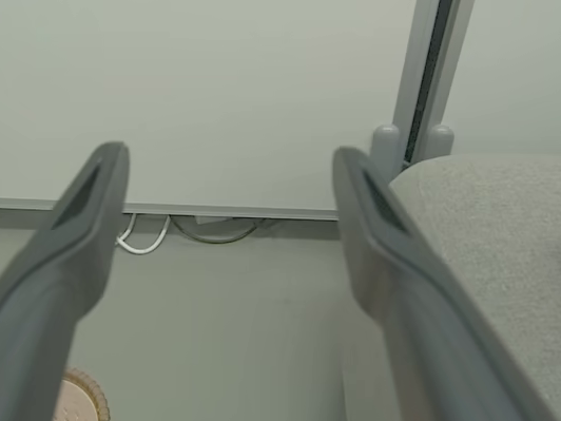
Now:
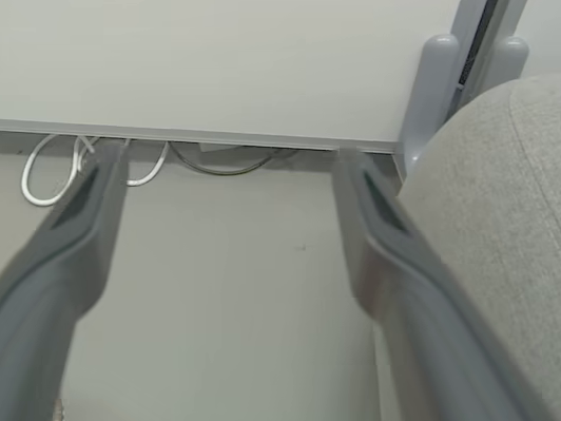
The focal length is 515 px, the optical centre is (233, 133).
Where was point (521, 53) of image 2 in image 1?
[448, 137]
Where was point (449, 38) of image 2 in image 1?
[392, 127]
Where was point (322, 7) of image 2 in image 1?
[293, 106]
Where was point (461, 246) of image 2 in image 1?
hidden
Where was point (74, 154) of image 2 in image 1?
hidden
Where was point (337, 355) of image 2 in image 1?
[317, 387]
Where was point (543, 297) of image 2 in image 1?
hidden
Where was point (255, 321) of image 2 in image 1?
[248, 362]
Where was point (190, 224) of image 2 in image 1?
[190, 285]
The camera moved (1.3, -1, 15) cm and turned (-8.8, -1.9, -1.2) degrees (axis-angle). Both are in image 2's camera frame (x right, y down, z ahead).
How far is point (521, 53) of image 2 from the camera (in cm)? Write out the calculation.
In image 1: (448, 137)
Lens distortion: small
With the camera's turn undone = (448, 137) rotated by (8.8, 1.9, 1.2) degrees = (471, 62)
Parallax in x = 471 - 521 = -50 px
Pixels from centre = 471 - 233 = 238 px
Depth = (focal length * move right - pixels from centre * move ahead) / parallax = (515 * 1.3 - 238 * 15) / (-50) = (669.5 - 3570) / (-50) = -2900.5 / (-50) = 58.0 cm
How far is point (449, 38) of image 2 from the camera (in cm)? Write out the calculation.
In image 1: (392, 127)
Lens distortion: small
With the camera's turn undone = (392, 127) rotated by (8.8, 1.9, 1.2) degrees = (414, 50)
Parallax in x = 414 - 449 = -35 px
Pixels from centre = 414 - 233 = 181 px
Depth = (focal length * move right - pixels from centre * move ahead) / parallax = (515 * 1.3 - 181 * 15) / (-35) = (669.5 - 2715) / (-35) = -2045.5 / (-35) = 58.4 cm
